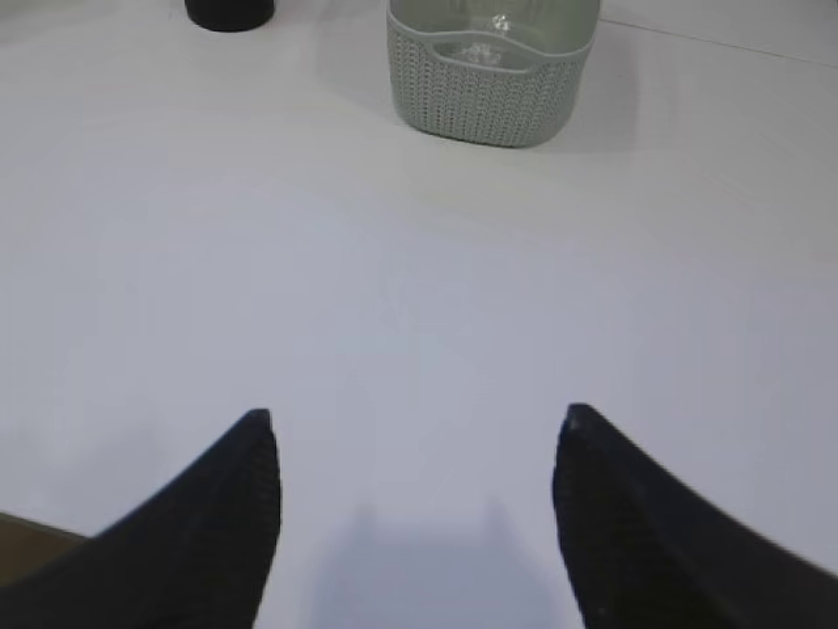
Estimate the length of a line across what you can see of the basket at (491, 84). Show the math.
Physical span ≈ 13.9 cm
Edges: (390, 74), (582, 74)
Span in the image = 582 - 390 = 192 px
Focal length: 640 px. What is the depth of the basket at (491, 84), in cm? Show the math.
Distance = focal length * physical span / span in the image = 640 * 13.9 / 192 = 46.3 cm
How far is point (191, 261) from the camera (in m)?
0.412
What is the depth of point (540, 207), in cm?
46.9
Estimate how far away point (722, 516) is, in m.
0.082
